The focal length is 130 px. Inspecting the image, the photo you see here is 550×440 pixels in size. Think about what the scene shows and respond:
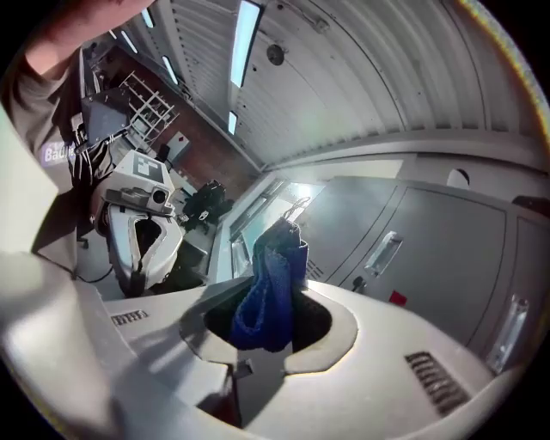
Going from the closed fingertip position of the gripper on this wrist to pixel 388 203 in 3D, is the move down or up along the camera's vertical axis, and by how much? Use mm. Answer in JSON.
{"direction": "up", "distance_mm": 89}

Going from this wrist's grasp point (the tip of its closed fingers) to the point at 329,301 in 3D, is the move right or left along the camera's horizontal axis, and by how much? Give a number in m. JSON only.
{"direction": "right", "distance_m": 0.040}

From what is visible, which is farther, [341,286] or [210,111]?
[210,111]

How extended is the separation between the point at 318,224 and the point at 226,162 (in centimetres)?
399.6

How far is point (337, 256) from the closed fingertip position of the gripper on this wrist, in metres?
0.252

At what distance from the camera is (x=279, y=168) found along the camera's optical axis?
319.8 centimetres

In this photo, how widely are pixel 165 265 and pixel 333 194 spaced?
503 millimetres

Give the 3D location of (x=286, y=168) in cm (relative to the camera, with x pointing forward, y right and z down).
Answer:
(282.1, 29.0, -111.1)

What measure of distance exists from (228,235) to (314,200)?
3.198 m

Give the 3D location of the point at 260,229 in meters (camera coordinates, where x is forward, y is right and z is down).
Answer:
(2.631, -0.265, 0.244)

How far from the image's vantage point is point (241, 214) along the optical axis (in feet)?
12.894

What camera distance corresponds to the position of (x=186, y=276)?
24.01 inches

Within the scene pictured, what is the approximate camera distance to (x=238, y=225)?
3.597 metres

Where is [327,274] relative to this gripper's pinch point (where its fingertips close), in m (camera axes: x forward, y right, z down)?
(0.172, 0.134, 0.083)

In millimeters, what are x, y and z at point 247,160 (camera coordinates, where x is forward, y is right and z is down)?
(3843, -838, -1786)

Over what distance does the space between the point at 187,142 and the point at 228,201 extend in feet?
7.283

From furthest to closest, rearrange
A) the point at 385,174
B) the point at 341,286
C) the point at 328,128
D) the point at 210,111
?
the point at 210,111 → the point at 328,128 → the point at 385,174 → the point at 341,286

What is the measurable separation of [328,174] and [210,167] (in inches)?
131.81

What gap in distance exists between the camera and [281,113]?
1.708 meters

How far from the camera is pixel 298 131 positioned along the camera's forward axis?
1868 millimetres

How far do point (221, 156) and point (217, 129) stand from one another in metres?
0.818

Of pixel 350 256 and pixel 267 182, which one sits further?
pixel 267 182

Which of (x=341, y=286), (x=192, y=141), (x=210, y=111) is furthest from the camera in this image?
(x=192, y=141)

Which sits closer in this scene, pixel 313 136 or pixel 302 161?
pixel 313 136

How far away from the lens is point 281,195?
2972 mm

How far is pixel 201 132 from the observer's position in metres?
3.133

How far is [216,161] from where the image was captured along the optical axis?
356.6 centimetres
